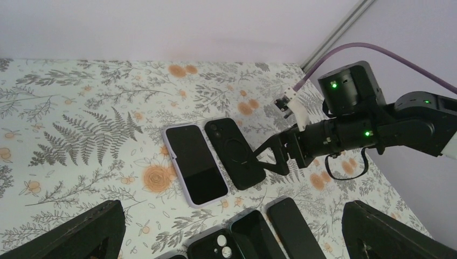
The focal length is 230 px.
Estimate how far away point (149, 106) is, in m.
0.439
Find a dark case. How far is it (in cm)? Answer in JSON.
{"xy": [300, 244], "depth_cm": 41.4}
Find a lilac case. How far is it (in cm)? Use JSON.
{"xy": [195, 206], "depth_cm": 36.2}
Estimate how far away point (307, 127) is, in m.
0.391
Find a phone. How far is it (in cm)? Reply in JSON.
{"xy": [205, 189], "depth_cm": 38.3}
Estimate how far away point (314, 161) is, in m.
0.578
